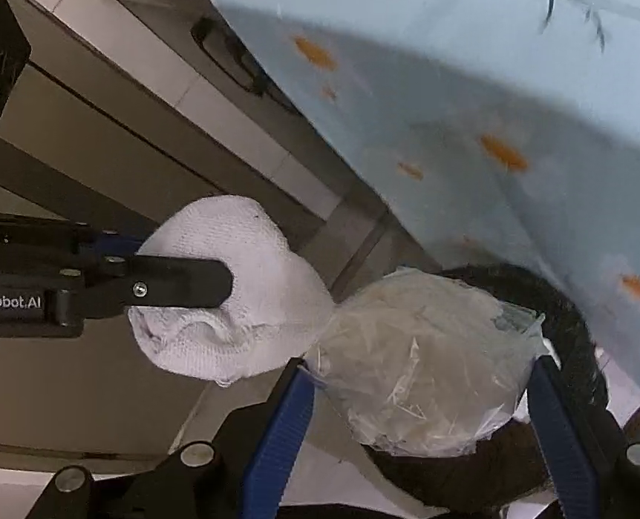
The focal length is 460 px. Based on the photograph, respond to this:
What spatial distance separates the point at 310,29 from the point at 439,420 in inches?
6.37

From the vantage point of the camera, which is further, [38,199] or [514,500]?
[38,199]

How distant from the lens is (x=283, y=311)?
0.170m

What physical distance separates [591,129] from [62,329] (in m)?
0.158

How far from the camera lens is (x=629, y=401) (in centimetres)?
72.2

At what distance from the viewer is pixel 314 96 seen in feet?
0.922

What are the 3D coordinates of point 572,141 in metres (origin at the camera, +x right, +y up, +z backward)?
(0.073, 0.035, -0.116)

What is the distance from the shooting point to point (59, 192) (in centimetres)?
71.7

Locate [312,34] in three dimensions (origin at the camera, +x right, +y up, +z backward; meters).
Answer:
(-0.007, 0.098, -0.183)

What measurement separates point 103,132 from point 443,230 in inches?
23.94

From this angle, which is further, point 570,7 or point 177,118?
point 177,118

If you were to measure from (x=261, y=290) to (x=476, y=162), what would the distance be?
114mm

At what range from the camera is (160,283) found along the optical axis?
0.518 ft

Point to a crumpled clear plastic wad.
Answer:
(430, 358)

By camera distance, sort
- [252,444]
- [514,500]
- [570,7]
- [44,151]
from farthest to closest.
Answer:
[44,151] → [514,500] → [570,7] → [252,444]

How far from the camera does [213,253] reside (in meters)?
0.177

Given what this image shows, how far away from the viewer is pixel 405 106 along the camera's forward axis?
19.5 cm

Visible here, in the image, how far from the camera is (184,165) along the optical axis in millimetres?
860
